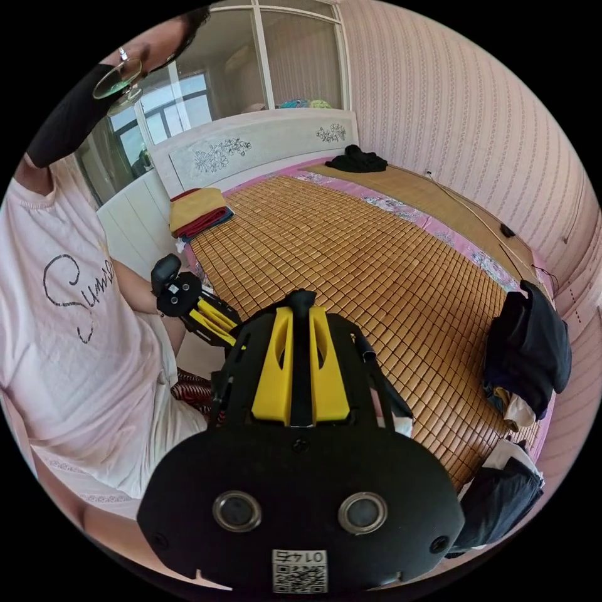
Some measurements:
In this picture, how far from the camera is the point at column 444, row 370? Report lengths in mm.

308 mm

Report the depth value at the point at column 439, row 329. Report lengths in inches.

14 in

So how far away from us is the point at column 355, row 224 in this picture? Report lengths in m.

0.62 m

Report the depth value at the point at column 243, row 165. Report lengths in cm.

91 cm

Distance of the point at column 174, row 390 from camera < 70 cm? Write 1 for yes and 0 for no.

1

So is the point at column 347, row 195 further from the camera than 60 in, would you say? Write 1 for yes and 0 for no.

0

